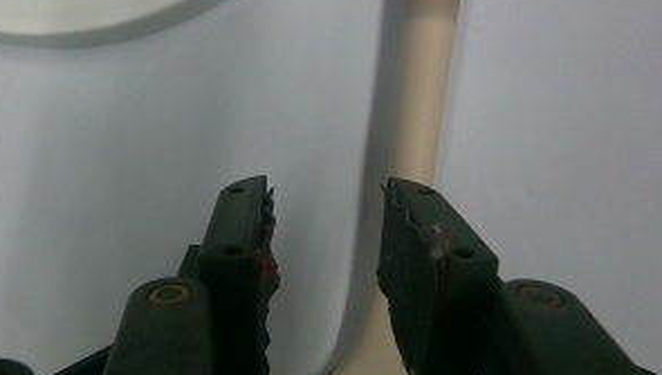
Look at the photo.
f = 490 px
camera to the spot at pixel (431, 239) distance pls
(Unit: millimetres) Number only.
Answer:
82
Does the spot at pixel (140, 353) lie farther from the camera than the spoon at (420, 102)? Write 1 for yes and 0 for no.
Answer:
0
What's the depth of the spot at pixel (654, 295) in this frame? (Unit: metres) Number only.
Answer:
0.164
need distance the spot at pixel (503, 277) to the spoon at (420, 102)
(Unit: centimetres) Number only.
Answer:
6.3
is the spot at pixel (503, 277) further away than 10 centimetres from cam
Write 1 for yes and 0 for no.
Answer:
1
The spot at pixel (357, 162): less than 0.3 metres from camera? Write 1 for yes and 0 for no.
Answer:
1
